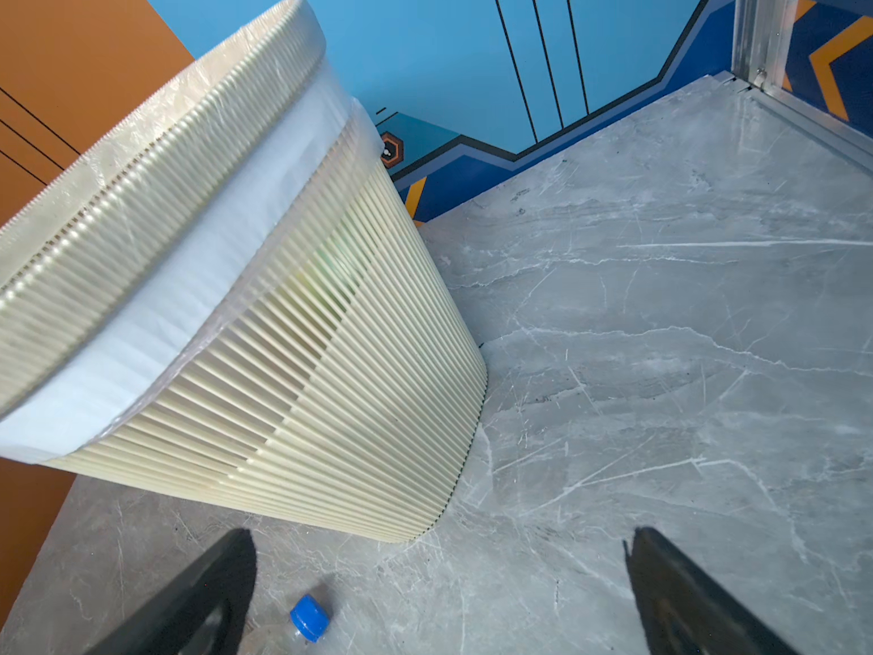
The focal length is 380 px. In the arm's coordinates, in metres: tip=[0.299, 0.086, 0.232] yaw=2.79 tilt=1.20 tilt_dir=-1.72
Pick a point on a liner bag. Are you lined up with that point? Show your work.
Liner bag: pixel (174, 295)
Spot straight below the gripper: (592, 613)
Offset right in the picture ~ -0.078 m
Offset up in the picture ~ 0.073 m
Picture right, in the arm's axes = (cos(yaw), sin(yaw)) = (cos(2.79), sin(2.79)) = (-0.939, 0.344)
Picture up, in the arm's axes = (-sin(yaw), cos(yaw)) = (-0.344, -0.939)
Move = offset right * picture right + offset up * picture up = -0.078 * (-0.939, 0.344) + 0.073 * (-0.344, -0.939) = (0.048, -0.095) m
Goal = tip + move = (0.299, 0.086) + (0.048, -0.095) = (0.347, -0.009) m
Distance to move = sqrt(0.048**2 + (-0.095)**2) = 0.106 m
Lined up (within 0.02 m)? 0.106 >= 0.02, so no
